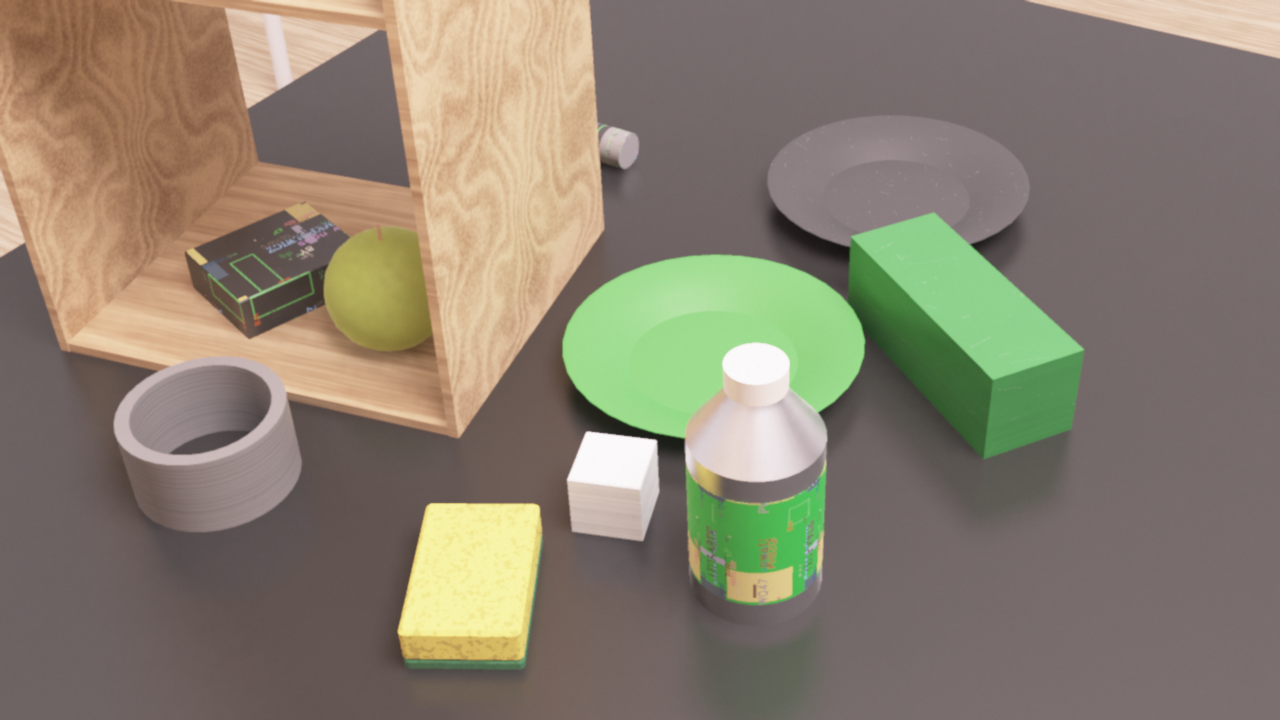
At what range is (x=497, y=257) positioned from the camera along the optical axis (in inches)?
35.86

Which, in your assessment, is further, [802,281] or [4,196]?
[4,196]

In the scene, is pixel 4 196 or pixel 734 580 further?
pixel 4 196

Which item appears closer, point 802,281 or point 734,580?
point 734,580

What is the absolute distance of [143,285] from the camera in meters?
1.03

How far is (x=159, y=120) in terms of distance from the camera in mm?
1029

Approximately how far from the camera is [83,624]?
0.81 metres

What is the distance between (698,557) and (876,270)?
23.9cm

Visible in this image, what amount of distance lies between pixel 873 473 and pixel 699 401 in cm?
11.1

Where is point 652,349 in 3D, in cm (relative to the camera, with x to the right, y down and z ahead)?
(0.7, -0.6, 95.8)

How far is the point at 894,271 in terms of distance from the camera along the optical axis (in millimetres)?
921

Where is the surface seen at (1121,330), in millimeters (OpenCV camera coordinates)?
(289, -18, 960)

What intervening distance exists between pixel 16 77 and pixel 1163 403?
0.67 m

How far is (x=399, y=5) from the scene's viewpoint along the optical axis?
29.43 inches

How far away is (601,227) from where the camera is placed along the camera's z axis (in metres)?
1.06

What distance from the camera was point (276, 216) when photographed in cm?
103.4

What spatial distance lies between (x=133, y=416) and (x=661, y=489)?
28.9 cm

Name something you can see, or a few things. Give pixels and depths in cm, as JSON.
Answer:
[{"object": "cube", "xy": [613, 486], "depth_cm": 81.5}, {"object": "sponge", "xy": [472, 587], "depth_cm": 77.8}]
